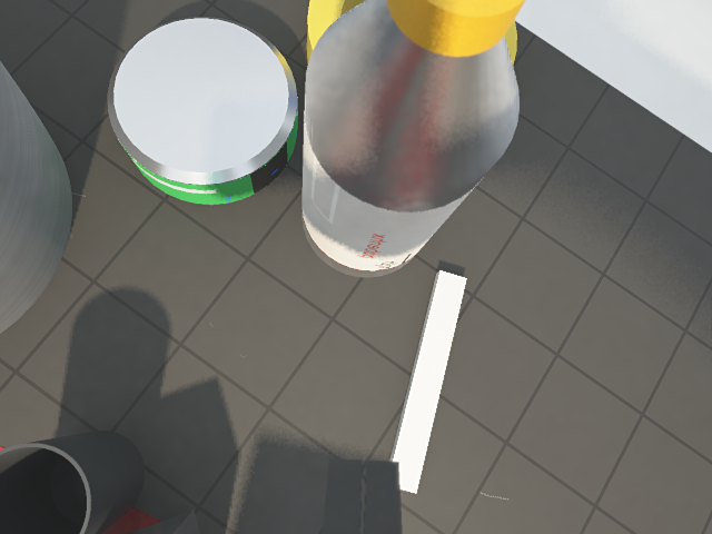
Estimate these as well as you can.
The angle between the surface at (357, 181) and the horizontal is 90 degrees.
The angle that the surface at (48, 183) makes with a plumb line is 7 degrees.
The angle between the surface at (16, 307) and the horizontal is 82 degrees.
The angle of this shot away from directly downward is 14 degrees.
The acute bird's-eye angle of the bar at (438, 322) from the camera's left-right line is 74 degrees.
